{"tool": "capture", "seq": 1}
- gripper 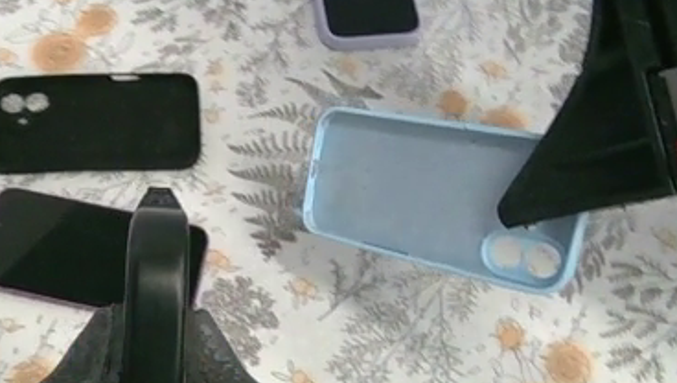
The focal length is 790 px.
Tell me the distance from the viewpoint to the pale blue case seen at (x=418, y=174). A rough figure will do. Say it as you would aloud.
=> Forty-two centimetres.
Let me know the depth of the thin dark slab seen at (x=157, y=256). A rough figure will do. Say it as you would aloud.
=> Eleven centimetres.
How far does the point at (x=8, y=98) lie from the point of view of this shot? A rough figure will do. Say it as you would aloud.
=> Fifty-four centimetres.
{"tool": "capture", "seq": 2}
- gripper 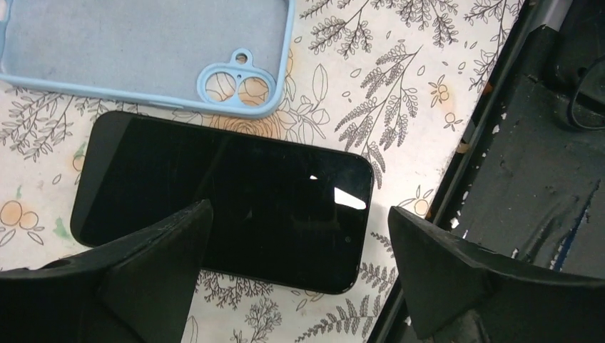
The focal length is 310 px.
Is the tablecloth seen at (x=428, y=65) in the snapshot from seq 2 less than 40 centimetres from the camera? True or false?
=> True.
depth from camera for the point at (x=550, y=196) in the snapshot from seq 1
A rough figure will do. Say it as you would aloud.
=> Thirty-nine centimetres.
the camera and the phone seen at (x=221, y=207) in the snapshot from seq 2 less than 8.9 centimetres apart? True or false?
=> False.
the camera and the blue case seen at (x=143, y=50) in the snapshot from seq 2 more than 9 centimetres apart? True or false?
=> True.
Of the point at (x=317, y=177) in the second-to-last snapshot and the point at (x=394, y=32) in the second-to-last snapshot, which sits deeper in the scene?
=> The point at (x=394, y=32) in the second-to-last snapshot.
